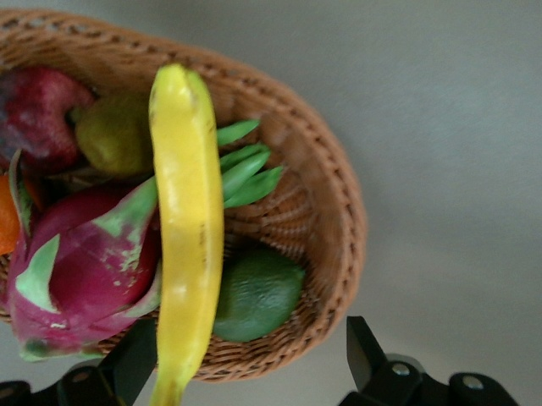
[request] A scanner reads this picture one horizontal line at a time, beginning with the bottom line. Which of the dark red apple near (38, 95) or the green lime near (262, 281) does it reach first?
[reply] The green lime.
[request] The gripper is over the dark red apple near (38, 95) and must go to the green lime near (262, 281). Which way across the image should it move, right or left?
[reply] Right.
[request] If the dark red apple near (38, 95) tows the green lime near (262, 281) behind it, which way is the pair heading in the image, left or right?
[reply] Left.
